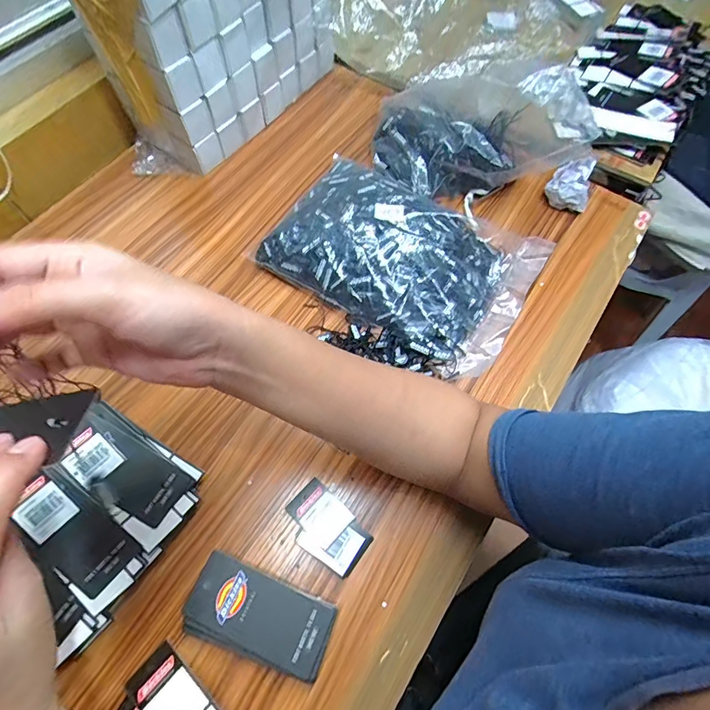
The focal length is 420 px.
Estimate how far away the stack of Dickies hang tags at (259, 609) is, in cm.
33.3
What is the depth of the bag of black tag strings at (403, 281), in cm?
46.0
